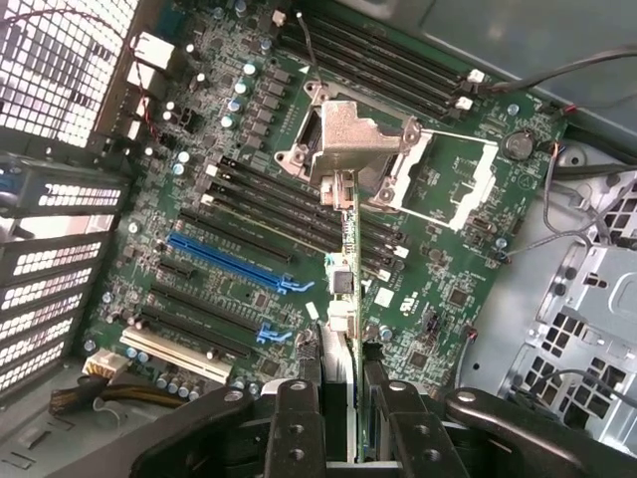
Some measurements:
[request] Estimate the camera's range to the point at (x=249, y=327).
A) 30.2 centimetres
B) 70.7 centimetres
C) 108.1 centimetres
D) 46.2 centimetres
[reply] A) 30.2 centimetres
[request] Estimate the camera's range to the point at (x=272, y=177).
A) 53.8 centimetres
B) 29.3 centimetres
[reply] B) 29.3 centimetres
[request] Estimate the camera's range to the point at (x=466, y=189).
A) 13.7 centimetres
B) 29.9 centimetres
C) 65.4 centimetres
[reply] B) 29.9 centimetres
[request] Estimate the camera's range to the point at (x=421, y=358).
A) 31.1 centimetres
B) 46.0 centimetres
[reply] A) 31.1 centimetres
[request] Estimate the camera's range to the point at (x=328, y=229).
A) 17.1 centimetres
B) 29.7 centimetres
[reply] B) 29.7 centimetres
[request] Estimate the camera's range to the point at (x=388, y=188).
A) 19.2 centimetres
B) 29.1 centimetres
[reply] B) 29.1 centimetres
